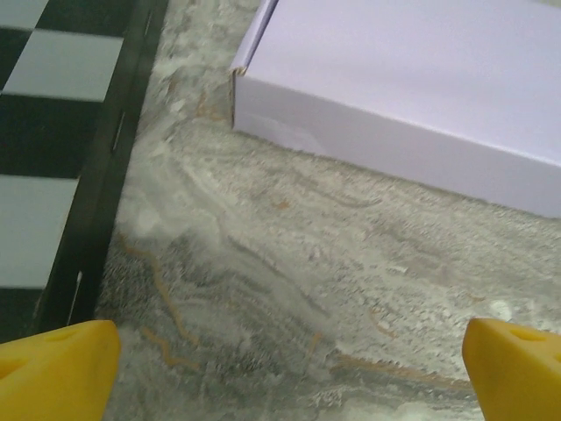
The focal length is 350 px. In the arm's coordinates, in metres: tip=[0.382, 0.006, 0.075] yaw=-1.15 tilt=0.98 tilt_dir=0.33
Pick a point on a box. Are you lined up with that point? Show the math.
Box: pixel (433, 92)
Going straight down, the gripper lands at: (270, 364)
Error right in the image ~ 0.074 m
Error up in the image ~ 0.120 m
Image right, in the arm's axes = (cos(yaw), sin(yaw)) = (cos(-1.15), sin(-1.15)) = (0.408, -0.913)
Image up, in the arm's axes = (-sin(yaw), cos(yaw)) = (0.913, 0.408)
Move = error right * image right + error up * image up = 0.074 * (0.408, -0.913) + 0.120 * (0.913, 0.408) = (0.140, -0.019) m
New position = tip + move = (0.382, 0.006) + (0.140, -0.019) = (0.522, -0.013) m
Length of the move = sqrt(0.140**2 + (-0.019)**2) = 0.141 m
Lined up (within 0.02 m)? 0.141 >= 0.02, so no
